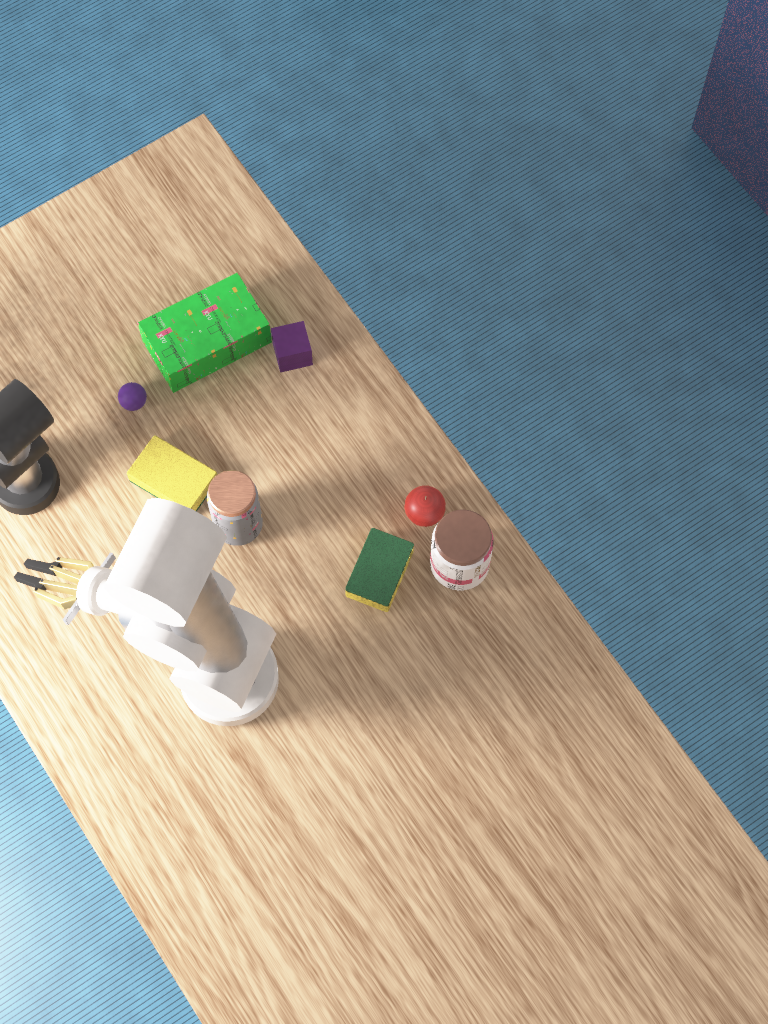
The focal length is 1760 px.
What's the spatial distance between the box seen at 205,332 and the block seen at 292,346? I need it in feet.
0.4 feet
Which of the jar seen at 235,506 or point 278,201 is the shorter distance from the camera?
the jar seen at 235,506
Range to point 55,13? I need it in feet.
12.7 feet
